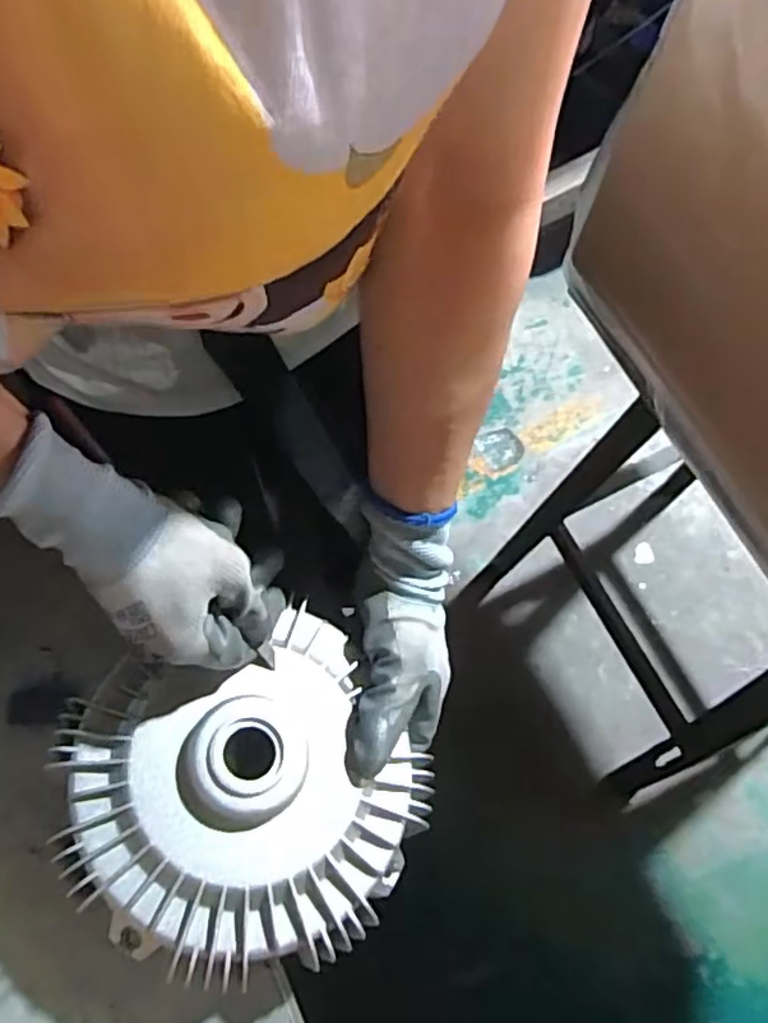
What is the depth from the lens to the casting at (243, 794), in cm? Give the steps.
Edges: (52, 760), (431, 760)
Real span across the line of sight ≈ 19.1 cm
Span in the image = 431 - 52 = 379 px
Focal length ≈ 720 px
Depth = focal length × real span / span in the image = 720 × 19.1 / 379 = 36.3 cm
